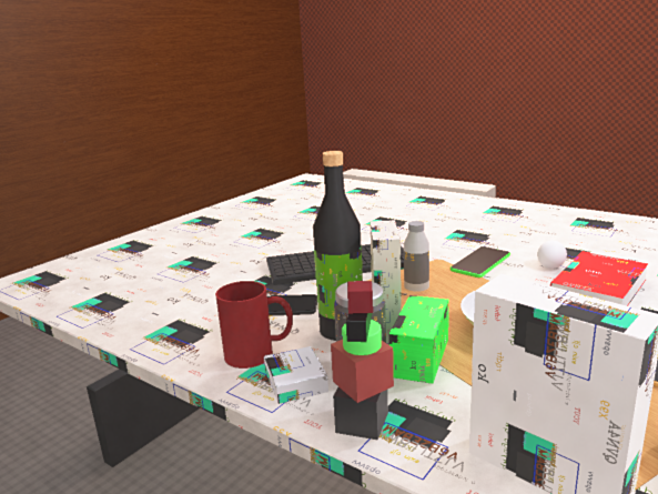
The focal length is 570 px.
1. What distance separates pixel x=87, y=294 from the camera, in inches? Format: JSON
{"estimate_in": 46.0}
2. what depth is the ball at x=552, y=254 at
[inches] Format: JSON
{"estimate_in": 44.4}
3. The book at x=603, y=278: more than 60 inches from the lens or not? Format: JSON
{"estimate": false}
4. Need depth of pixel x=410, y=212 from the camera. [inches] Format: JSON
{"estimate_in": 61.5}
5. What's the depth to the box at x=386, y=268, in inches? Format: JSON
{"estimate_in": 34.0}
